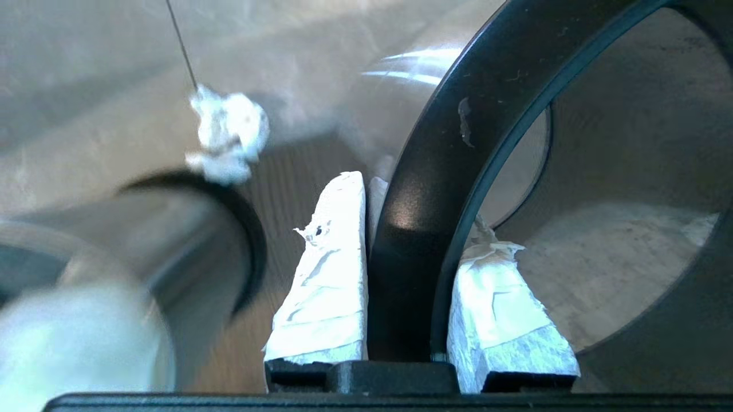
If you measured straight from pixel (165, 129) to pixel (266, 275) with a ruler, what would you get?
0.244 m
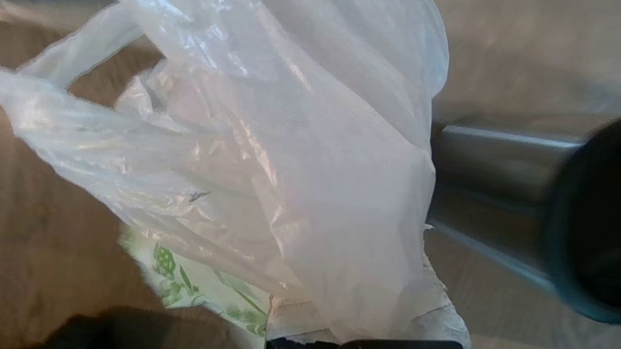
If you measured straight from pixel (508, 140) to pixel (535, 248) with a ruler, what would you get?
0.136 m
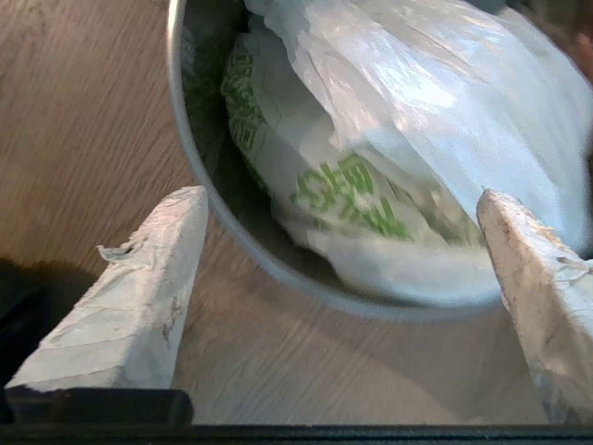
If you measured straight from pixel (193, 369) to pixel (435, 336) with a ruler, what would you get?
0.315 m
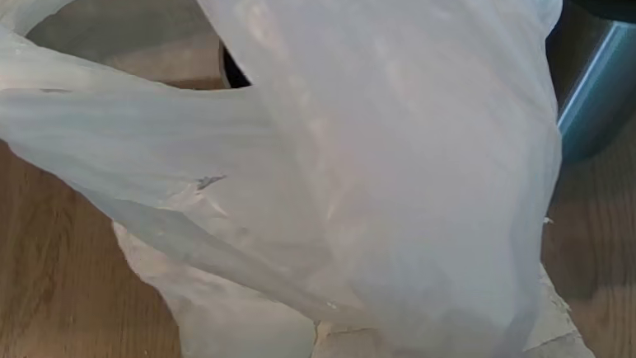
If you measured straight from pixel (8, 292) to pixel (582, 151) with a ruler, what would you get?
0.789 m
